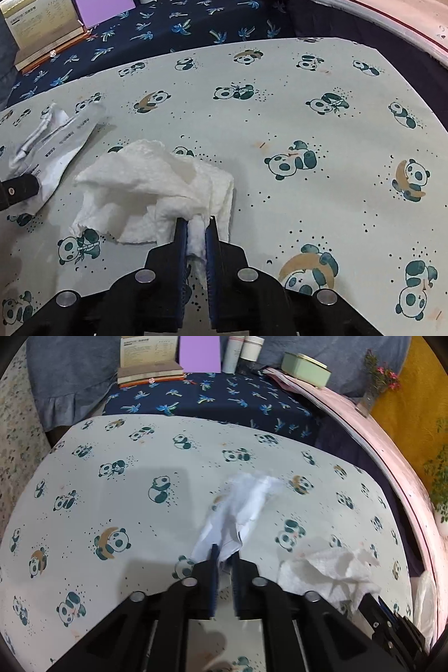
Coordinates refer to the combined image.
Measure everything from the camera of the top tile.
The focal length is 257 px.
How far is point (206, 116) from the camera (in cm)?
20.4
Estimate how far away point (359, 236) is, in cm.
11.7
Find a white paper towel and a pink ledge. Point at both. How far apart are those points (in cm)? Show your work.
White paper towel: pixel (153, 186), depth ≈ 12.4 cm
Pink ledge: pixel (380, 1), depth ≈ 25.0 cm
Difference in the image plane ≈ 39.2 cm
Depth difference = 25.0 - 12.4 = 12.6 cm
Straight-line distance = sqrt(difference in the image plane^2 + depth difference^2) = sqrt(39.2^2 + 12.6^2) = 41.2 cm
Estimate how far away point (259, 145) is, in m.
0.174
